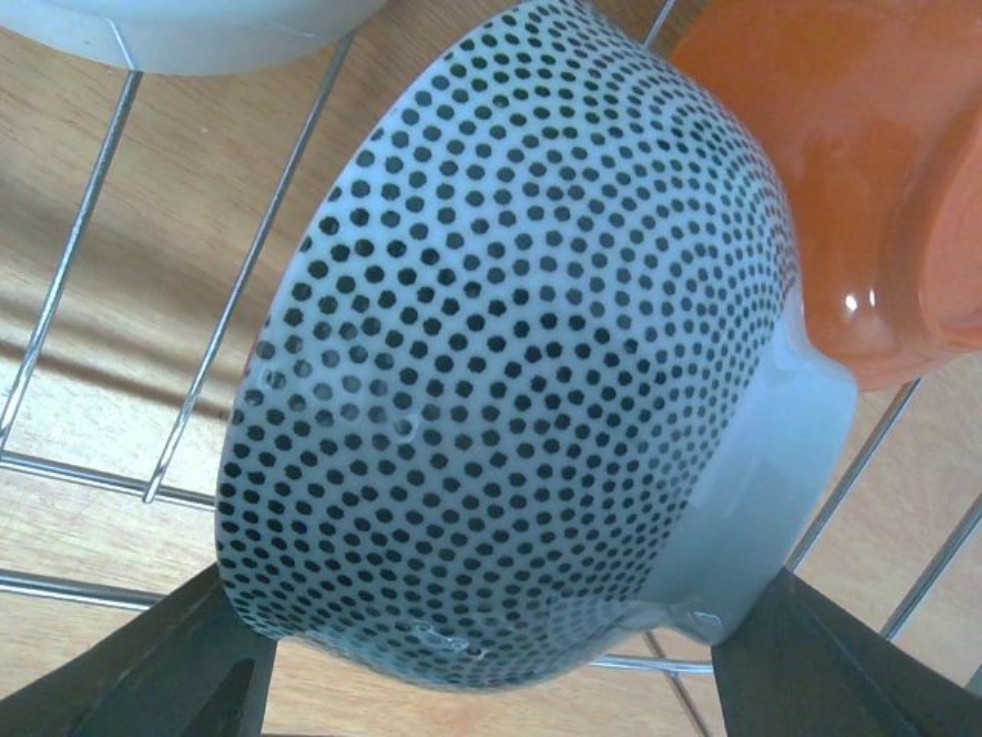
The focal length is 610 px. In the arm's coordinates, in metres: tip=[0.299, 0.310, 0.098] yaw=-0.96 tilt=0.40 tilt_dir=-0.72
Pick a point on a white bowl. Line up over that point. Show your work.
White bowl: at (164, 37)
Spot straight below the gripper: (490, 578)
Offset right in the image ≈ -0.036 m
Offset up in the image ≈ 0.080 m
Image right, in the arm's axes = (cos(yaw), sin(yaw)) = (cos(-0.96), sin(-0.96)) = (0.574, -0.819)
Image up, in the arm's axes = (-sin(yaw), cos(yaw)) = (0.819, 0.574)
Move = offset right * image right + offset up * image up = -0.036 * (0.574, -0.819) + 0.080 * (0.819, 0.574) = (0.045, 0.075) m
Target = tip + move = (0.299, 0.310) + (0.045, 0.075) = (0.344, 0.385) m
Distance to move = sqrt(0.045^2 + 0.075^2) = 0.087 m
Lined up to begin with (within 0.02 m)? 0.087 >= 0.02, so no
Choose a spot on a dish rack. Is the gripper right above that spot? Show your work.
Dish rack: at (151, 490)
Spot straight below the gripper: (490, 578)
Offset right in the image ≈ -0.061 m
Offset up in the image ≈ -0.019 m (as if seen from straight overhead; perspective puts the point's pixel above the landing spot)
Image right, in the arm's axes = (cos(yaw), sin(yaw)) = (cos(-0.96), sin(-0.96)) = (0.574, -0.819)
Image up, in the arm's axes = (-sin(yaw), cos(yaw)) = (0.819, 0.574)
Move = offset right * image right + offset up * image up = -0.061 * (0.574, -0.819) + (-0.019) * (0.819, 0.574) = (-0.051, 0.039) m
Target = tip + move = (0.299, 0.310) + (-0.051, 0.039) = (0.248, 0.349) m
Distance to move = sqrt((-0.051)^2 + 0.039^2) = 0.064 m
Lined up (within 0.02 m)? 0.064 >= 0.02, so no
